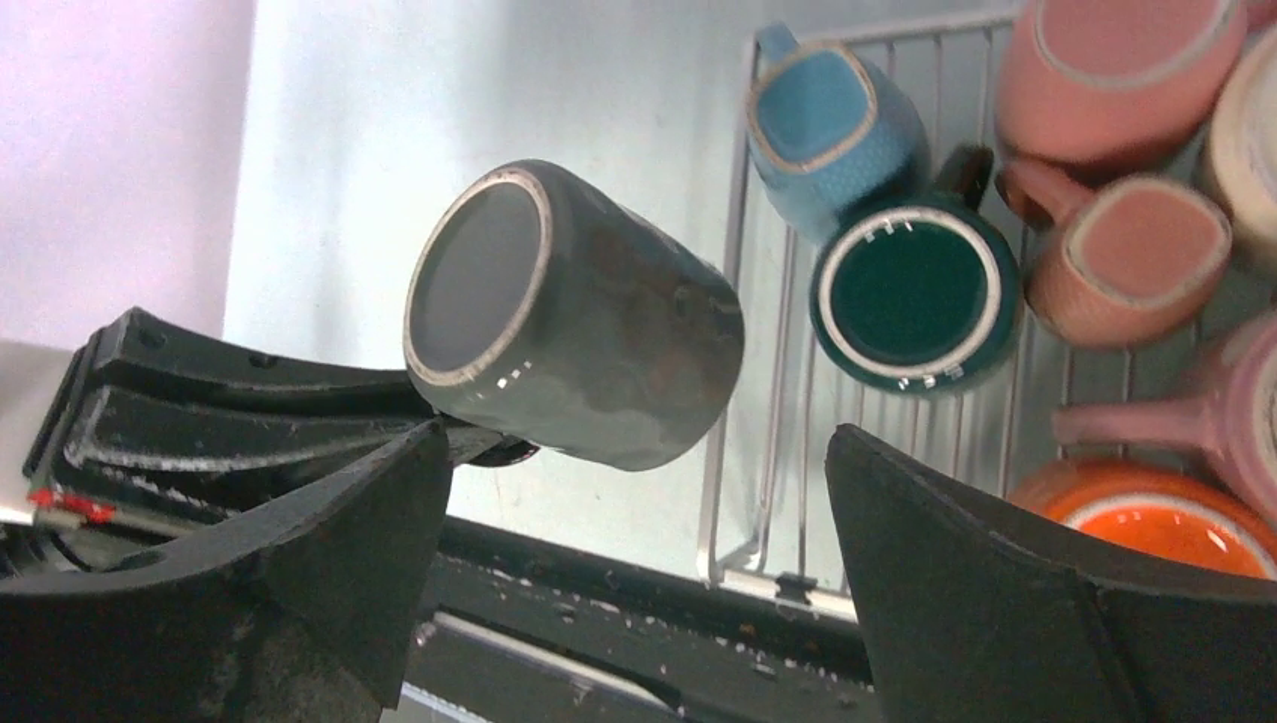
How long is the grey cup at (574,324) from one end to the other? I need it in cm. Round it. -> Around 11 centimetres, longest side.
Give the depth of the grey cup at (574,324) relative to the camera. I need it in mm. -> Looks like 177 millimetres.
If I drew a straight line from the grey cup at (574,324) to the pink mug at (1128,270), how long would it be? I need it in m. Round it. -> Somewhere around 0.19 metres.
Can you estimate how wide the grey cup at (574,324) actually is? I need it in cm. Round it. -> Approximately 8 centimetres.
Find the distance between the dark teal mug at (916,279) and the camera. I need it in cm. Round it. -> I'd say 26 centimetres.
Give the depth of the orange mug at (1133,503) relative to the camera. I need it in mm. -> Roughly 222 millimetres from the viewpoint.
